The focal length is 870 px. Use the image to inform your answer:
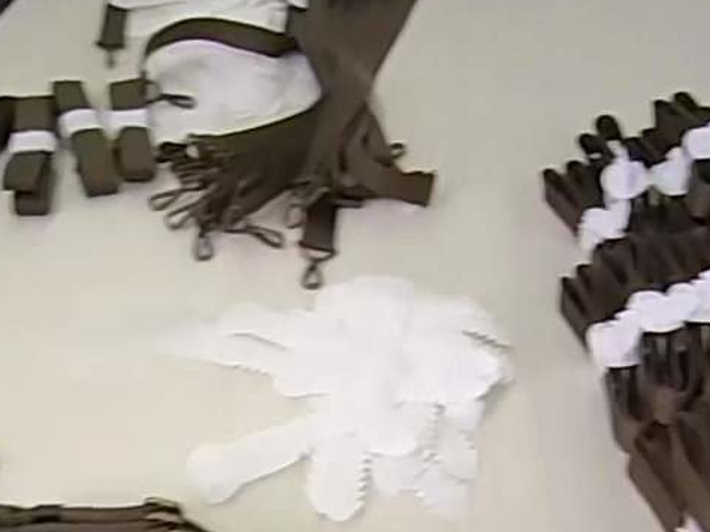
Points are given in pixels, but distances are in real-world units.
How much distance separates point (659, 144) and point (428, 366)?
1.294ft

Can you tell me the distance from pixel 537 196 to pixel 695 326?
275 millimetres

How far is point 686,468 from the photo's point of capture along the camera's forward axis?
63.1 cm

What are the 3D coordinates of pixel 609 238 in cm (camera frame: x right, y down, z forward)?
(25.5, -2.8, 87.2)

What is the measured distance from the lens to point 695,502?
0.62m

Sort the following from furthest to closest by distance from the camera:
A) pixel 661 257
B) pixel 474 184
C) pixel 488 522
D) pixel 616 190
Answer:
pixel 474 184
pixel 616 190
pixel 661 257
pixel 488 522

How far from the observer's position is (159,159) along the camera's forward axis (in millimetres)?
986

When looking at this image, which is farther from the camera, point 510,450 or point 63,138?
point 63,138

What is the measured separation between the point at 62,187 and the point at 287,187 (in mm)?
243

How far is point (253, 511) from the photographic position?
0.65 metres

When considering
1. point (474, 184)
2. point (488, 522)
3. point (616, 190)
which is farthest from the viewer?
point (474, 184)

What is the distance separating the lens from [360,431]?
2.331ft

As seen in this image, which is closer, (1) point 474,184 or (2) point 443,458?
(2) point 443,458

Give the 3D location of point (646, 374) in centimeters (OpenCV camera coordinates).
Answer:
(23.8, 8.9, 70.6)

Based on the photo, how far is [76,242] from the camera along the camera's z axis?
2.881 feet

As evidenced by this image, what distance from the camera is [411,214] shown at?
0.94 metres

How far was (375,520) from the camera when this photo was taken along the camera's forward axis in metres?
0.66

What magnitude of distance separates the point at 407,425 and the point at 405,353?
0.247 ft

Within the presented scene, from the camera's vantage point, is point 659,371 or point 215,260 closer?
point 659,371

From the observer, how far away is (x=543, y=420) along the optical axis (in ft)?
2.42

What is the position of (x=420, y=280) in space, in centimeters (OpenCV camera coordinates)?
(6.5, 1.4, 86.1)

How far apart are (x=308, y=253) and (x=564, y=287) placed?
256 millimetres

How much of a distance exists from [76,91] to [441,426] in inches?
24.47
